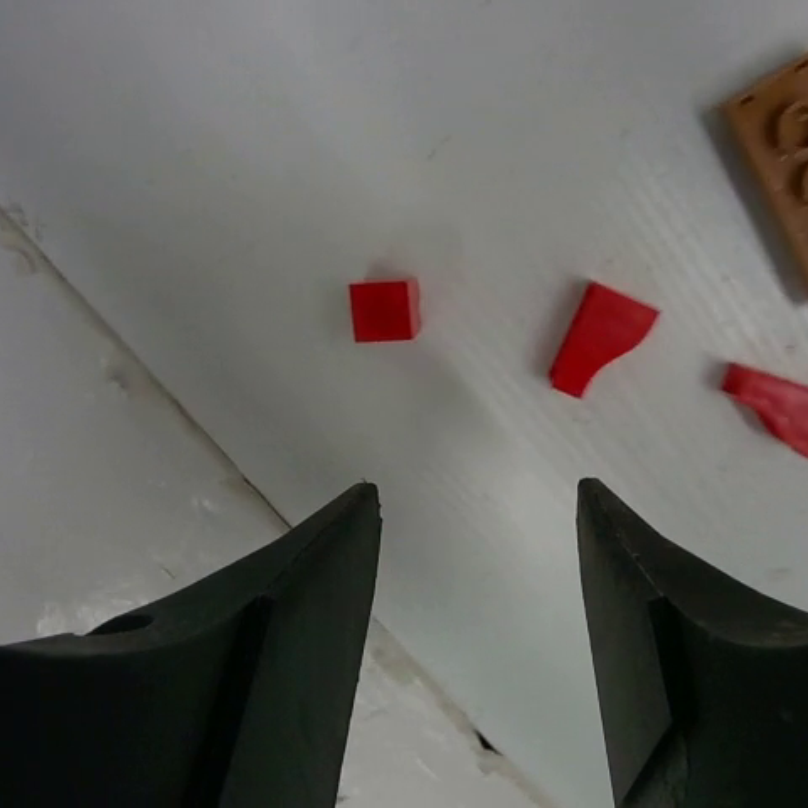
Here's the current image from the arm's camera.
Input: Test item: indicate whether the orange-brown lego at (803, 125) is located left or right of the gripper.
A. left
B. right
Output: B
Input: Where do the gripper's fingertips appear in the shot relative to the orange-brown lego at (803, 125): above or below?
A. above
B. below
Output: B
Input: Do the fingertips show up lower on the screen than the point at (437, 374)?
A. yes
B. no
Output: A
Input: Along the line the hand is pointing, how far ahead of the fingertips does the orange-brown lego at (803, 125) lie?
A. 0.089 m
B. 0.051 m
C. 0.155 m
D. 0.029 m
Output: A
